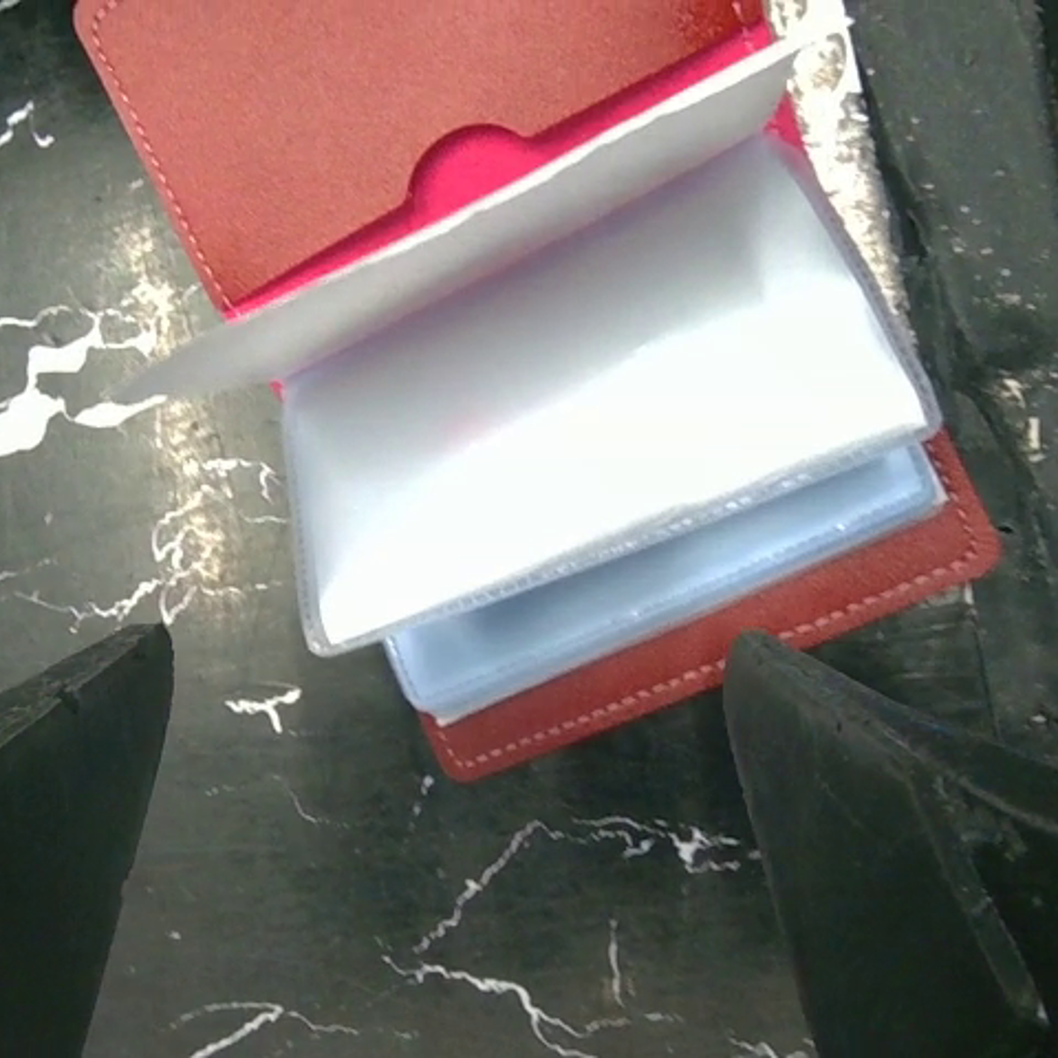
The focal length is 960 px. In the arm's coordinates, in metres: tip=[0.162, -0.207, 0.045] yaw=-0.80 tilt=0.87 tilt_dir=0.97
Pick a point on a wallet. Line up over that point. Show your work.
Wallet: at (622, 461)
Spot straight below the gripper: (467, 637)
Error right in the image ≈ 0.029 m
Error up in the image ≈ 0.029 m
Image right, in the arm's axes = (cos(yaw), sin(yaw)) = (cos(-0.80), sin(-0.80)) = (0.697, -0.717)
Image up, in the arm's axes = (-sin(yaw), cos(yaw)) = (0.717, 0.697)
Move = error right · image right + error up · image up = 0.029 · (0.697, -0.717) + 0.029 · (0.717, 0.697) = (0.041, -0.001) m
New position = tip + move = (0.162, -0.207) + (0.041, -0.001) = (0.203, -0.208) m
Length of the move = √(0.041² + (-0.001)²) = 0.041 m
Lined up before the move (within 0.02 m)? 0.041 ≥ 0.02, so no
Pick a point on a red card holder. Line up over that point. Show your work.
Red card holder: at (239, 82)
Spot straight below the gripper: (467, 637)
Error right in the image ≈ -0.037 m
Error up in the image ≈ 0.096 m
Image right, in the arm's axes = (cos(yaw), sin(yaw)) = (cos(-0.80), sin(-0.80)) = (0.697, -0.717)
Image up, in the arm's axes = (-sin(yaw), cos(yaw)) = (0.717, 0.697)
Move = error right · image right + error up · image up = -0.037 · (0.697, -0.717) + 0.096 · (0.717, 0.697) = (0.043, 0.093) m
New position = tip + move = (0.162, -0.207) + (0.043, 0.093) = (0.205, -0.114) m
Length of the move = √(0.043² + 0.093²) = 0.102 m
Lined up before the move (within 0.02 m)? 0.102 ≥ 0.02, so no
